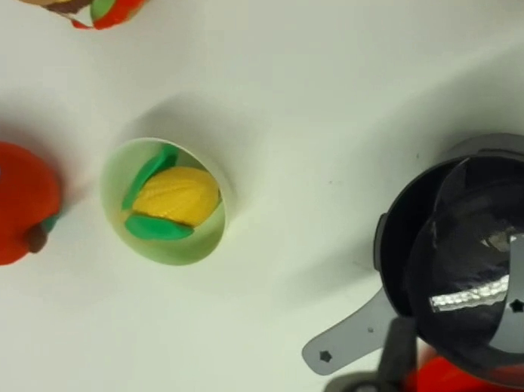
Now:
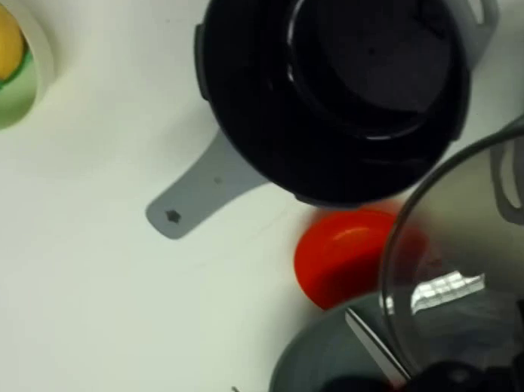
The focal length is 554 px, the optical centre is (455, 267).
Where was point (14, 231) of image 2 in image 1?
[164, 338]
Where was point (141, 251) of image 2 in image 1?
[269, 364]
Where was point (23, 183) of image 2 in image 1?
[181, 299]
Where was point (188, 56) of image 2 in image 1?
[343, 210]
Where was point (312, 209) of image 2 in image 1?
[429, 343]
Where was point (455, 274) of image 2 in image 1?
out of view
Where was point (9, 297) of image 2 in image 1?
out of view
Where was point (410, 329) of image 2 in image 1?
out of view
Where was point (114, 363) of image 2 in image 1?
out of view
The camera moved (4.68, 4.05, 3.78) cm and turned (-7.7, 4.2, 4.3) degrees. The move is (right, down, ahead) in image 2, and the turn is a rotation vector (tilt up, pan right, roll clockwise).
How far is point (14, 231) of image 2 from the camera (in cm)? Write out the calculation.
Same point in image 1: (164, 338)
Lens distortion: small
Corrected for the turn = (164, 338) rotated by (7.7, -4.2, -4.3) degrees = (117, 288)
Shift in x = 117 − 14 = 103 px
Pixels from centre = 117 − 455 = -338 px
Depth = (focal length × move right − pixels from centre × move ahead) / shift = (554 × 4.68 − (-338) × 3.78) / 103 = (2592.72 − (-1277.64)) / 103 = 3870.36 / 103 = 37.6 cm
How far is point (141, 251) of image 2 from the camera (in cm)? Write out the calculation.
Same point in image 1: (269, 364)
Lens distortion: small
Corrected for the turn = (269, 364) rotated by (7.7, -4.2, -4.3) degrees = (231, 305)
Shift in x = 231 − 141 = 90 px
Pixels from centre = 231 − 455 = -224 px
Depth = (focal length × move right − pixels from centre × move ahead) / shift = (554 × 4.68 − (-224) × 3.78) / 90 = (2592.72 − (-846.72)) / 90 = 3439.44 / 90 = 38.2 cm
